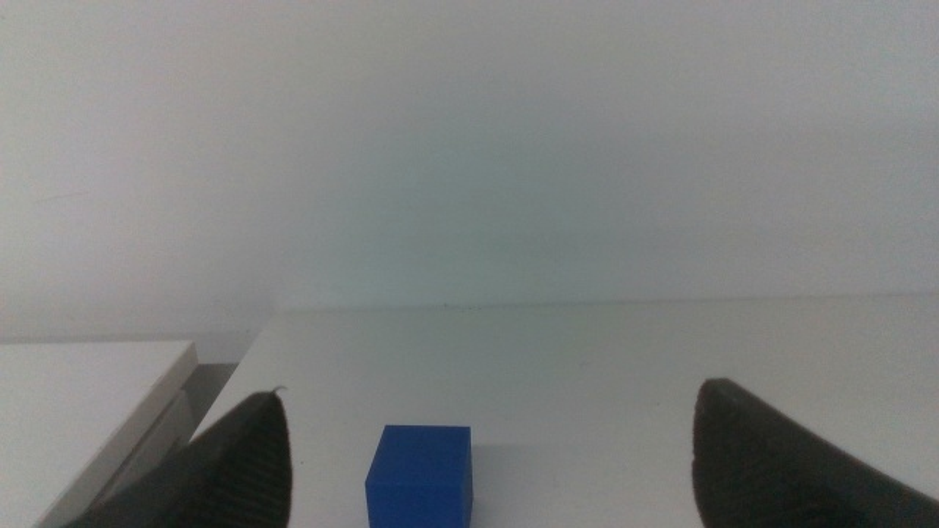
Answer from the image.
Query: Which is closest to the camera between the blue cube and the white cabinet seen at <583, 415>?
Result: The blue cube.
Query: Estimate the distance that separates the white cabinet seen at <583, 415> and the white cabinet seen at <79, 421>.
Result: 36.1cm.
